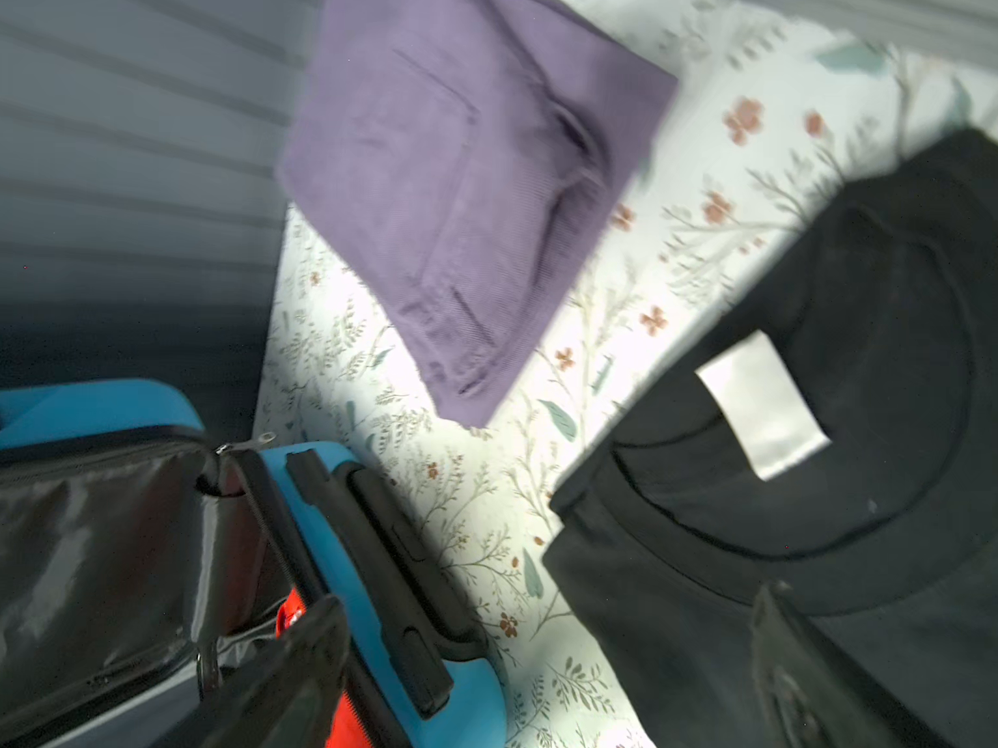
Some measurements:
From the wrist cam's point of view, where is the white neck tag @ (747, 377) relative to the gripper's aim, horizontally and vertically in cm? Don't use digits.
Eight centimetres to the right / one centimetre up
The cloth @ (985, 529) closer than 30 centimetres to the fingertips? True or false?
True
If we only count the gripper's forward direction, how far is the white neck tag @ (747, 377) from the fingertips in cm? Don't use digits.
Nine centimetres
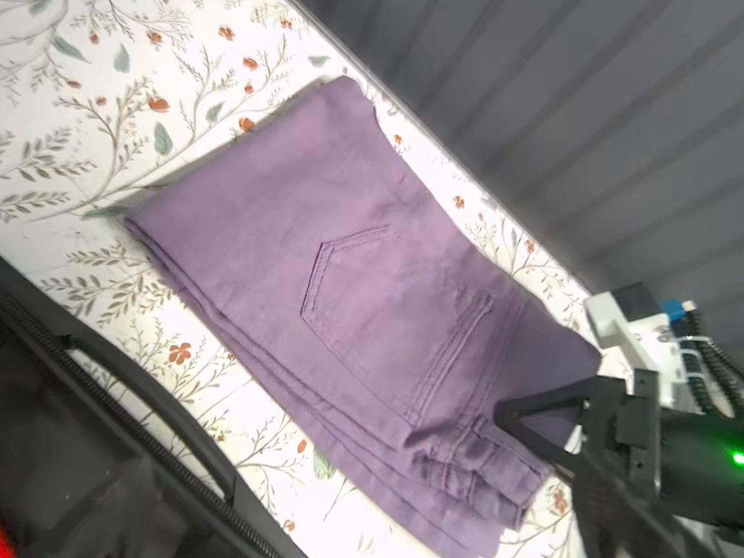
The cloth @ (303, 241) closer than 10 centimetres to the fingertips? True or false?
False
